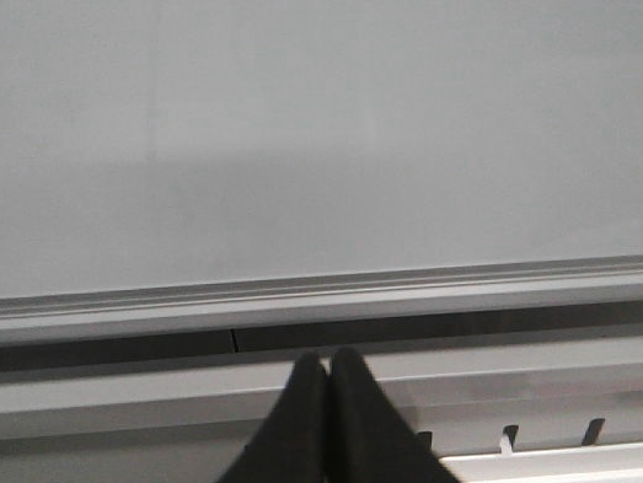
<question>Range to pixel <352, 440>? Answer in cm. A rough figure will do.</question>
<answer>8 centimetres.</answer>
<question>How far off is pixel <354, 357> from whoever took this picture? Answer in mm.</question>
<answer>109 millimetres.</answer>
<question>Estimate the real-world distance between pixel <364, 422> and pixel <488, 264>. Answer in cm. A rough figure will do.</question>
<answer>14 centimetres.</answer>
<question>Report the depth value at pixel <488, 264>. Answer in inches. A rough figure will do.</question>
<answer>9 inches.</answer>
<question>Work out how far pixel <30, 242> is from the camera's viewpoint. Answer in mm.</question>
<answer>198 millimetres.</answer>
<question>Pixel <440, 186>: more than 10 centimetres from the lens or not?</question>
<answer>Yep.</answer>
